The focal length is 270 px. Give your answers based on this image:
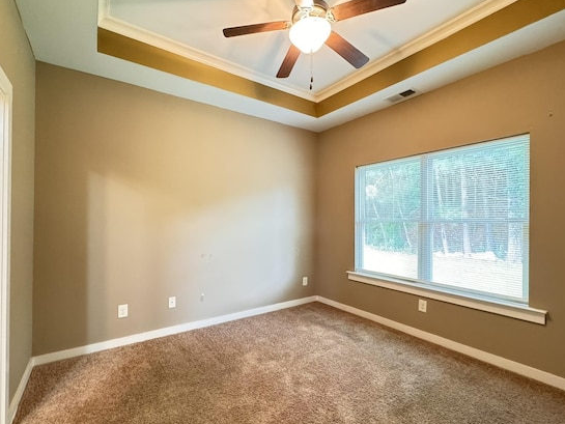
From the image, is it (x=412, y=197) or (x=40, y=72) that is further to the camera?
(x=412, y=197)

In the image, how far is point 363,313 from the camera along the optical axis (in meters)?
3.48

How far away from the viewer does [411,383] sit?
82.1 inches

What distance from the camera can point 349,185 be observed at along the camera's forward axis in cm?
375

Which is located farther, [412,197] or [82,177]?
[412,197]

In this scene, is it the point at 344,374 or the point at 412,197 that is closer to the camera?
the point at 344,374

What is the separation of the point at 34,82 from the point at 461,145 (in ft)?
12.6

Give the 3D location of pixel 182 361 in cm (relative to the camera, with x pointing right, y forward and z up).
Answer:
(-87, 231, -131)

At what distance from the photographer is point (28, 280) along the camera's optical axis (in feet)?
6.68

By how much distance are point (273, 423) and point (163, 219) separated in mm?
2114

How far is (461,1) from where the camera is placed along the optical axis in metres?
2.15

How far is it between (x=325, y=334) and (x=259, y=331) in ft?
2.36

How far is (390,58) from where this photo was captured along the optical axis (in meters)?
2.83

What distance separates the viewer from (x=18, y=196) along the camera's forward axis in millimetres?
1734

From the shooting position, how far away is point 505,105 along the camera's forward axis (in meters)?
2.44

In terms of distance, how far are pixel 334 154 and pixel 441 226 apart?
1.73 meters

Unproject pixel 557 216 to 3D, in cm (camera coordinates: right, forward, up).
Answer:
(210, 217, -4)

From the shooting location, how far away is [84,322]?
240cm

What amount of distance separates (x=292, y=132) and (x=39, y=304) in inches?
135

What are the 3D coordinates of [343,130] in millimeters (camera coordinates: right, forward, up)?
(843, 3871, 1132)

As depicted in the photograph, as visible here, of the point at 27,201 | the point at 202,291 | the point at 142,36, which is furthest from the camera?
the point at 202,291

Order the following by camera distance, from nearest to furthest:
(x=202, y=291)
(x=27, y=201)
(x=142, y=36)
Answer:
1. (x=27, y=201)
2. (x=142, y=36)
3. (x=202, y=291)

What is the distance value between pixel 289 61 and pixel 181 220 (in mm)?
1900
